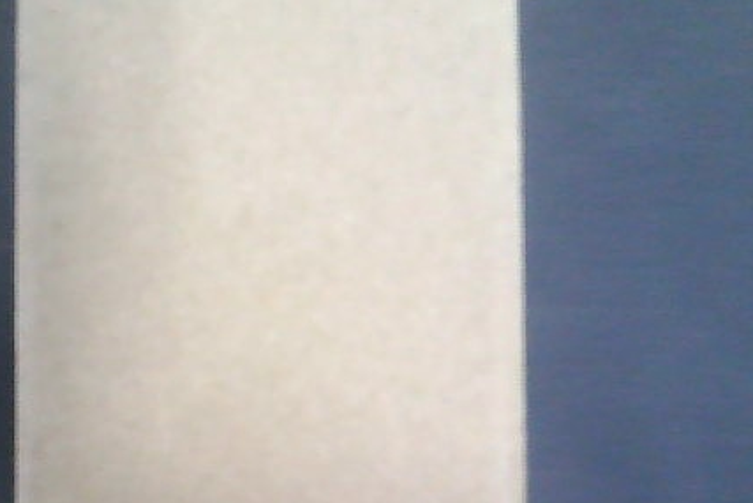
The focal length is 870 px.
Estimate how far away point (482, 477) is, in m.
0.09
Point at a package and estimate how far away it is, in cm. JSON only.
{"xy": [265, 359], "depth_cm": 9.0}
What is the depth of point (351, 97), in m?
0.09
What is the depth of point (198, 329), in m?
0.09
